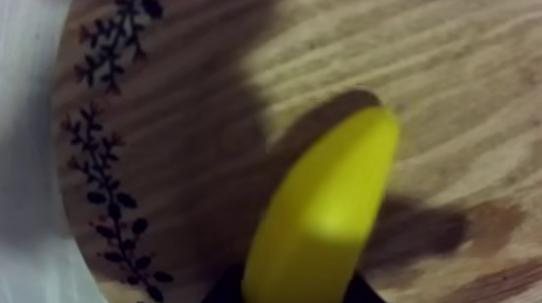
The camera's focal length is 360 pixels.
Q1. Distance of the surface at (441, 113) from the lens?
A1. 4.3 in

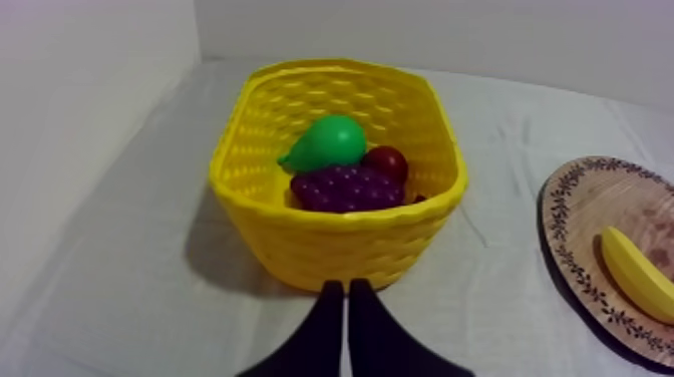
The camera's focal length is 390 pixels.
Q2. Distance of the surface at (133, 307) from the lens?
A2. 12.1 in

